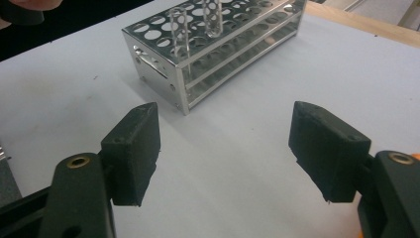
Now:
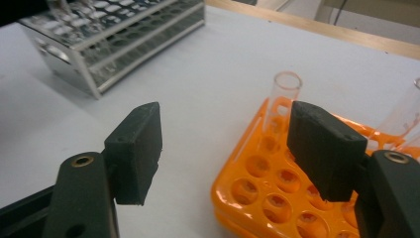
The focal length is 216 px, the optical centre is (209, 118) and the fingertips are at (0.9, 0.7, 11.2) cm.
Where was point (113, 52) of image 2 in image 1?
[209, 68]
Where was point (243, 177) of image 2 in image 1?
out of view
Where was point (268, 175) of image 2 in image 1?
out of view
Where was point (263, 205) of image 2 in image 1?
out of view
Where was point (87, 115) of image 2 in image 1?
[175, 132]
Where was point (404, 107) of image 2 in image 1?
out of view
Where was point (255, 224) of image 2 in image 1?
out of view
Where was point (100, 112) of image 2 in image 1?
[189, 131]
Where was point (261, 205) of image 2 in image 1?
out of view
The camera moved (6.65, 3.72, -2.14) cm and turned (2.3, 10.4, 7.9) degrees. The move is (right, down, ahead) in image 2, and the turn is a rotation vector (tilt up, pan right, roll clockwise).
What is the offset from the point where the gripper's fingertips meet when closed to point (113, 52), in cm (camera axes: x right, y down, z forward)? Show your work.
Match in image 1: (209, 68)
Lens distortion: small
Without the rotation = (209, 68) rotated by (-2.3, -10.4, -7.9) degrees = (163, 79)
Parallax in x = 163 - 113 = 50 px
Pixels from centre = 163 - 209 = -46 px
Depth = (focal length × move right - pixels from centre × move ahead) / parallax = (216 × 6.65 - (-46) × (-2.14)) / 50 = (1436.4 - 98.44) / 50 = 1337.96 / 50 = 26.8 cm
Right of the camera = (x - centre x) × depth / focal length = (113 - 209) × 26.8 / 216 = -11.9 cm
Down from the camera = (y - centre y) × depth / focal length = (52 - 118) × 26.8 / 216 = -8.2 cm
Offset = (right, down, depth) - fingertips = (-11.9, -8.2, 26.8) - (0.9, 0.7, 11.2) = (-12.8, -8.9, 15.6) cm
Between the fingers? no
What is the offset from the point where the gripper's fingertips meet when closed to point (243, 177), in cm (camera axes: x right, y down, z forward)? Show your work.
Match in image 1: out of view, so can't triangulate
Depth ≈ 15.1 cm
Right of the camera = (x - centre x) × depth / focal length = (243 - 209) × 15.1 / 216 = 2.4 cm
Down from the camera = (y - centre y) × depth / focal length = (177 - 118) × 15.1 / 216 = 4.1 cm
Offset = (right, down, depth) - fingertips = (2.4, 4.1, 15.1) - (0.9, 0.7, 11.2) = (1.5, 3.4, 3.9) cm
Between the fingers? no
